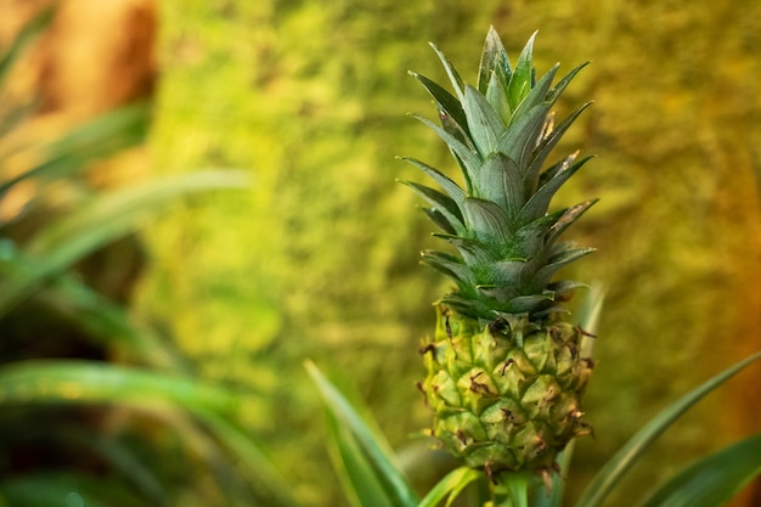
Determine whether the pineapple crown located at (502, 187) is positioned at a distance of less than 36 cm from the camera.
No.

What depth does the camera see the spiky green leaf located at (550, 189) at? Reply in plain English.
Roughly 53 cm.

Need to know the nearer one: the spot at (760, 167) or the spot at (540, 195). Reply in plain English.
That's the spot at (540, 195).

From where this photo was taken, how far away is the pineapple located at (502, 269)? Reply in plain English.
About 54 cm from the camera.

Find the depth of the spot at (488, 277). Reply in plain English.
About 54 cm from the camera.

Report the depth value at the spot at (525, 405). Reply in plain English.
That's 53 cm.

